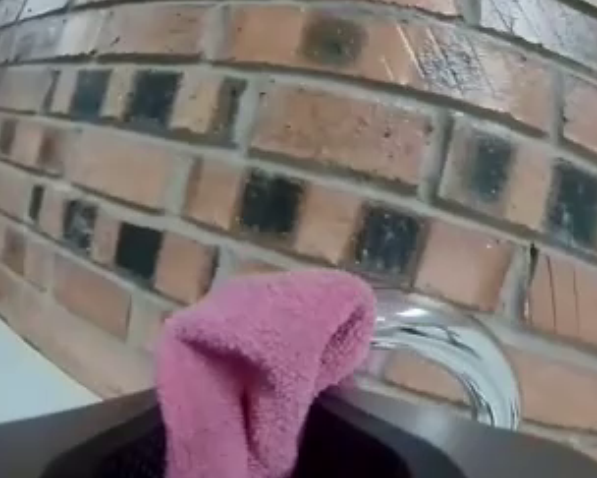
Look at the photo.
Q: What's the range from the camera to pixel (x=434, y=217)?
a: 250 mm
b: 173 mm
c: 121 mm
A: b
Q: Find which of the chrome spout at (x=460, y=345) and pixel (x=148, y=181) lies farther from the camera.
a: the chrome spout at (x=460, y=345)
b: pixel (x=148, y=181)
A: b
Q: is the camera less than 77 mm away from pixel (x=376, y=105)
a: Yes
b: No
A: b
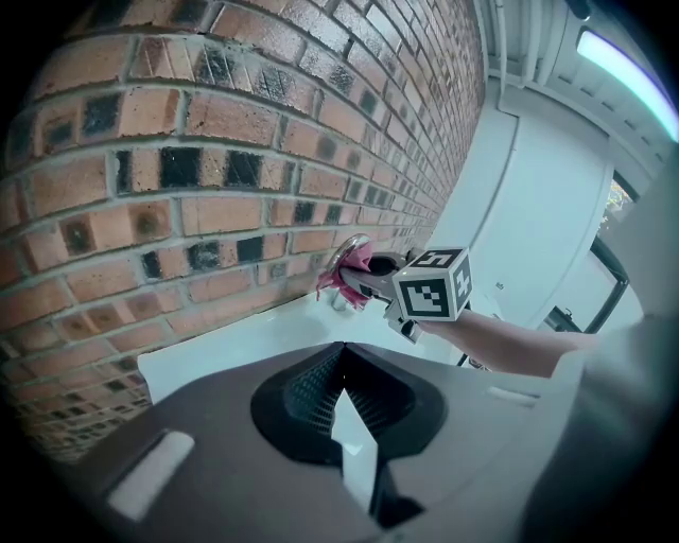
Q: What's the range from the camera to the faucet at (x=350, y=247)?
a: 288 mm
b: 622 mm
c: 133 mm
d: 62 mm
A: a
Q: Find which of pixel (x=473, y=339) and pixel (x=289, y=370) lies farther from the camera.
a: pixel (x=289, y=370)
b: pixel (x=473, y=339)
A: b
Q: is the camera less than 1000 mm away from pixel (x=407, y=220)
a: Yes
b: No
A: a
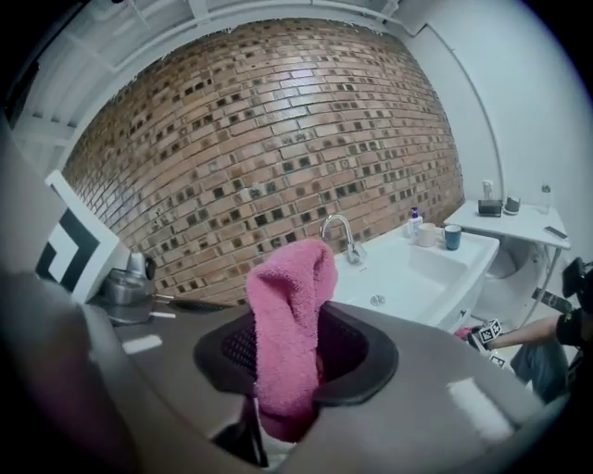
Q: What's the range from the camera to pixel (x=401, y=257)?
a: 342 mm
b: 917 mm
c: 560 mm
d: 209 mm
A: c
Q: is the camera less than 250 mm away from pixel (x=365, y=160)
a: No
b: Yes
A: a
